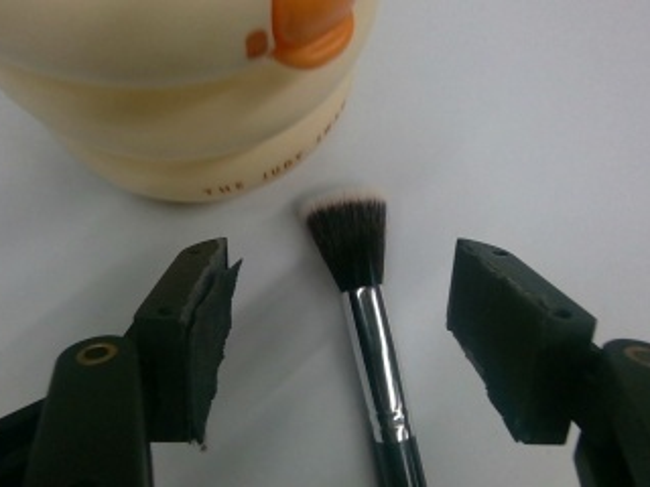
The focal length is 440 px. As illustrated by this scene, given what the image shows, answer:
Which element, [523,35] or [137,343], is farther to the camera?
[523,35]

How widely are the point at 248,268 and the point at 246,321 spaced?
0.057 ft

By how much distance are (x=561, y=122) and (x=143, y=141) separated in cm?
15.6

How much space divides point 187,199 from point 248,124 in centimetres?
4.6

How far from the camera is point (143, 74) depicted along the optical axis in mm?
70

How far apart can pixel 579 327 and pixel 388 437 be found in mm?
79

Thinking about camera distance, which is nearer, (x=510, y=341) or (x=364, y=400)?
(x=510, y=341)

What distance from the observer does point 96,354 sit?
64 millimetres

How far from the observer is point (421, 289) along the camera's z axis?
0.506 ft

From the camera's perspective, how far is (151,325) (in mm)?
68

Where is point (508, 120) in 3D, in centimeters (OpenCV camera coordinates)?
(7.0, -4.7, 17.2)

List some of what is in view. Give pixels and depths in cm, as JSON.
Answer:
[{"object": "brush", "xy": [370, 335], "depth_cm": 13.8}, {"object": "cup", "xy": [177, 102], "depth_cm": 8.4}]

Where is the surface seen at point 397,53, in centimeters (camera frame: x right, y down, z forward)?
(2.8, -7.3, 17.1)

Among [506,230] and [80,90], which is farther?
[506,230]

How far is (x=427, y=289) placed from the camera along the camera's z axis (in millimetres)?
155

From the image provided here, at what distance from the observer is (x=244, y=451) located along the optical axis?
0.447 ft

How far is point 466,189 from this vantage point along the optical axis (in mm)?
164

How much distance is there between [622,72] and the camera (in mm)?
183
